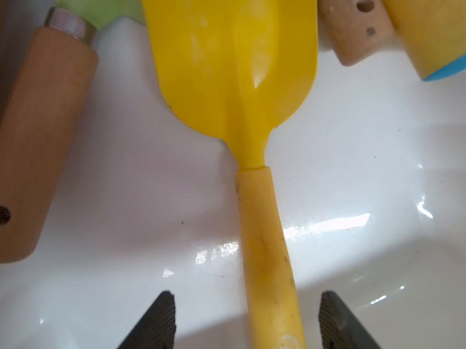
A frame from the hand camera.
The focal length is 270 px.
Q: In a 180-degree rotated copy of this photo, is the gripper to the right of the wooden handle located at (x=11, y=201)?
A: no
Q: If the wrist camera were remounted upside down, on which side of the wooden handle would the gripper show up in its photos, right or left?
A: left
